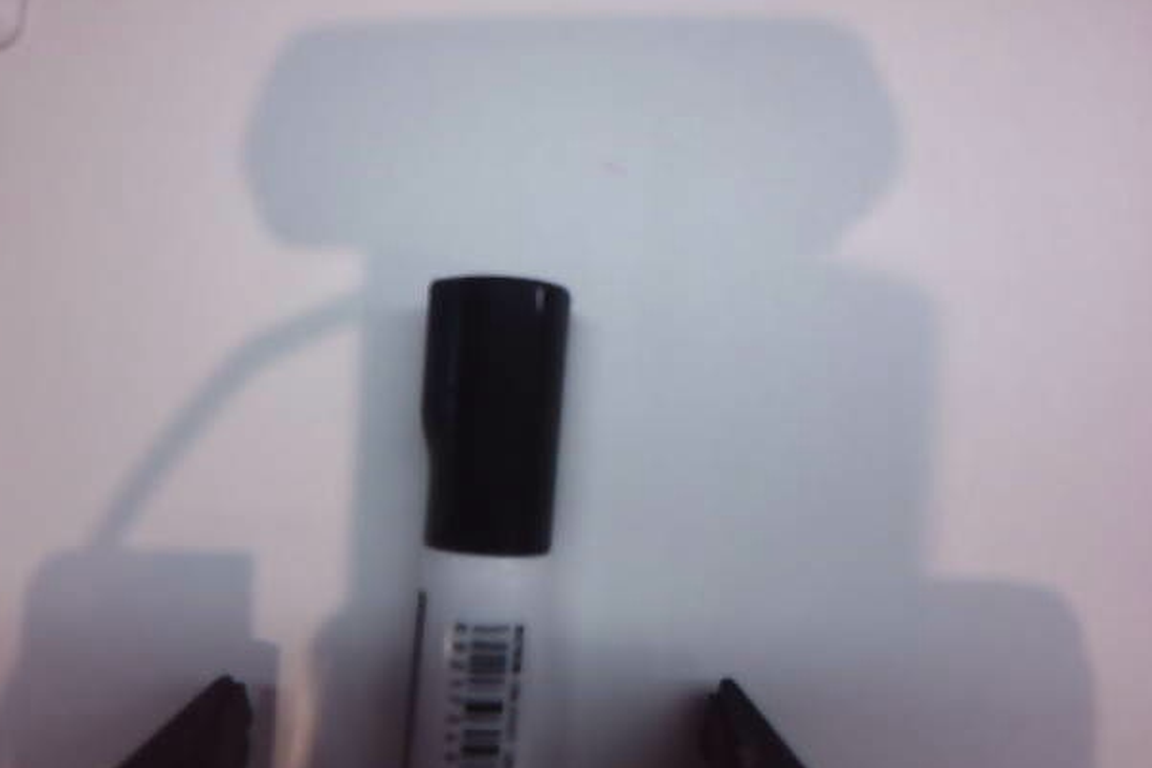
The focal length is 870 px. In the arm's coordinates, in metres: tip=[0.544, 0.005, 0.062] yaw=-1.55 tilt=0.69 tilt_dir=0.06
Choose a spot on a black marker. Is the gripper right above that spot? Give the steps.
Black marker: at (490, 552)
Spot straight below the gripper: (481, 713)
Offset right in the picture ≈ 0.001 m
Offset up in the picture ≈ 0.018 m
Picture right, in the arm's axes = (cos(yaw), sin(yaw)) = (cos(-1.55), sin(-1.55)) = (0.021, -1.000)
Picture up, in the arm's axes = (-sin(yaw), cos(yaw)) = (1.000, 0.021)
Move = offset right · picture right + offset up · picture up = 0.001 · (0.021, -1.000) + 0.018 · (1.000, 0.021) = (0.018, -0.001) m
New position = tip + move = (0.544, 0.005) + (0.018, -0.001) = (0.562, 0.004) m
Length of the move = √(0.018² + (-0.001)²) = 0.018 m
Lined up (within 0.02 m)? 0.018 < 0.02, so yes
